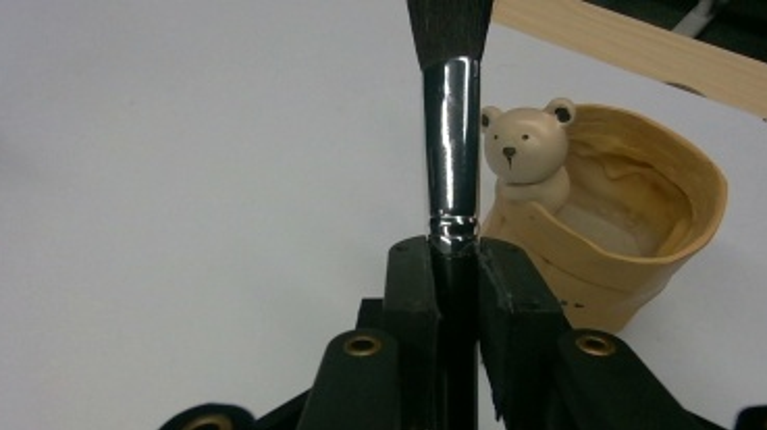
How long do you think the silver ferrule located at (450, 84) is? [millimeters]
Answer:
37 millimeters
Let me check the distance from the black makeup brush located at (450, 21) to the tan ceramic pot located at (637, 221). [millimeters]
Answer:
160 millimeters
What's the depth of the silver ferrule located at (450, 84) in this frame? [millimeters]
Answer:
87 millimeters
